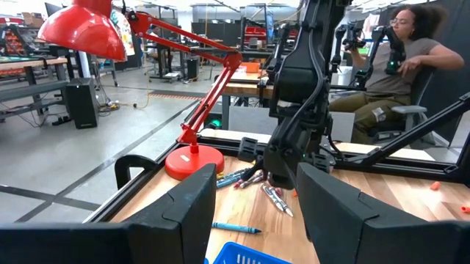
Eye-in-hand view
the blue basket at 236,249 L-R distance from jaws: 0.4 in to the left
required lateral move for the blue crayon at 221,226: left
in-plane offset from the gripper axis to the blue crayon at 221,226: 1.5 in to the left; 9.4 in down
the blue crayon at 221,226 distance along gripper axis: 9.4 in
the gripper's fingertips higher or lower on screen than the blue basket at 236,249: higher
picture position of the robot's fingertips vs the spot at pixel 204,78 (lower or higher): lower
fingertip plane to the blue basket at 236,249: 5.7 in
